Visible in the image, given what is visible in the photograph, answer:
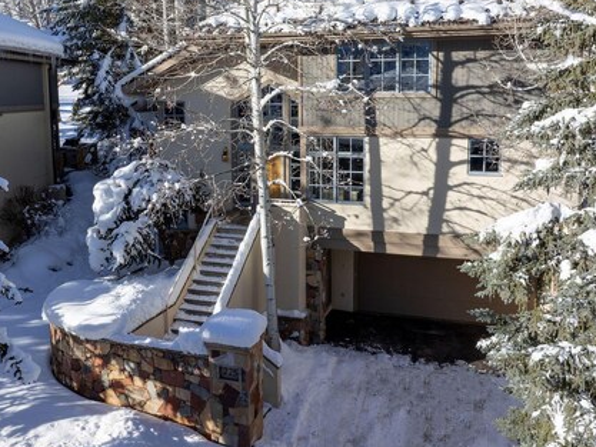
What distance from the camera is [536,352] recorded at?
659 cm

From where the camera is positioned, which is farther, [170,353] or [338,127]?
[338,127]

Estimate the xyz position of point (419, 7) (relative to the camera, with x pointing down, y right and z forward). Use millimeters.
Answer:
(-4453, 2501, 12698)

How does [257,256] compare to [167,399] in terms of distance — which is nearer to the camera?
[167,399]

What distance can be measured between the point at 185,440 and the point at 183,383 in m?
0.79

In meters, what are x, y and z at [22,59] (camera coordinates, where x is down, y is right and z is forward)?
(-4.66, -7.84, 16.97)

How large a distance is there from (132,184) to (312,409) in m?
5.75

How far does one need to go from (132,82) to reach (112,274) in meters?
4.71

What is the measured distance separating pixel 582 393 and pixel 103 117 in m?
15.4

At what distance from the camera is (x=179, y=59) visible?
13788mm

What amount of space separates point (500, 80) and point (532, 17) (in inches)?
63.9

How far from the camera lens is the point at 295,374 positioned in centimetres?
1259

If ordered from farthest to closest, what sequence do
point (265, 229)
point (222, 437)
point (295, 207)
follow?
point (295, 207) > point (265, 229) > point (222, 437)

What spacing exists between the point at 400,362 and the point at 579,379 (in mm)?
7691

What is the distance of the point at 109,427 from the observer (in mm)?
8794

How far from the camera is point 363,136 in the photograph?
1390cm

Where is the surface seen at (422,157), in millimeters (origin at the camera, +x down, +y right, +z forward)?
(-1441, 2696, 13618)

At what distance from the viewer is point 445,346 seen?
15.0 metres

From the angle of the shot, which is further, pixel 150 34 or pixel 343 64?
pixel 150 34

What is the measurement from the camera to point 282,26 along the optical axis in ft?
42.7

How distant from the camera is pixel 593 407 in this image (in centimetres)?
625

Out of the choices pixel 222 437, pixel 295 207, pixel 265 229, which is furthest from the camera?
pixel 295 207

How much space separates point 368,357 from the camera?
46.1ft
